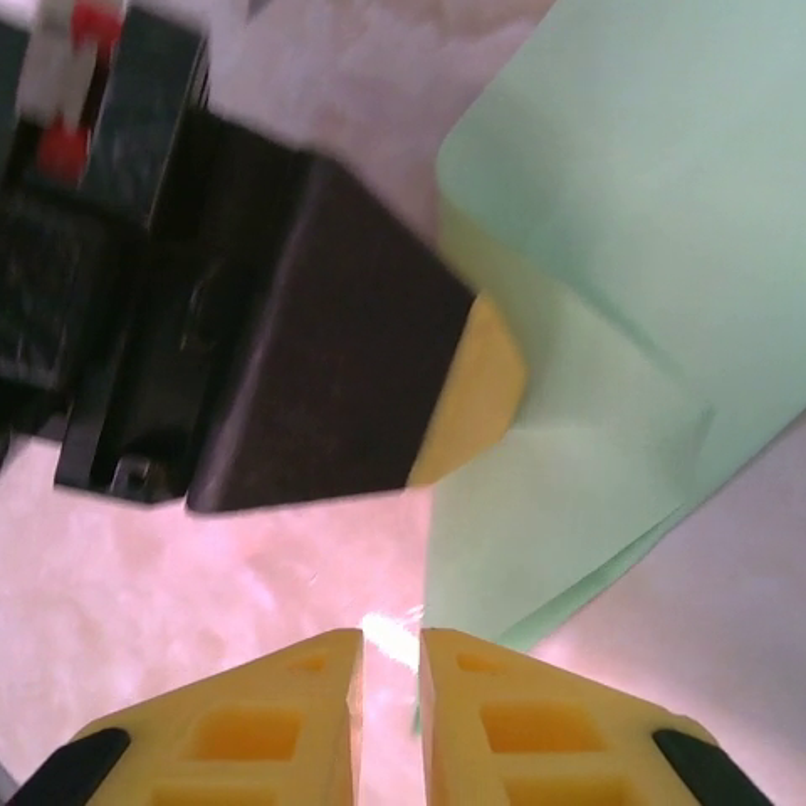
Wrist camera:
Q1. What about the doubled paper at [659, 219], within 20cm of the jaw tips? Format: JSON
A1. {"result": true}

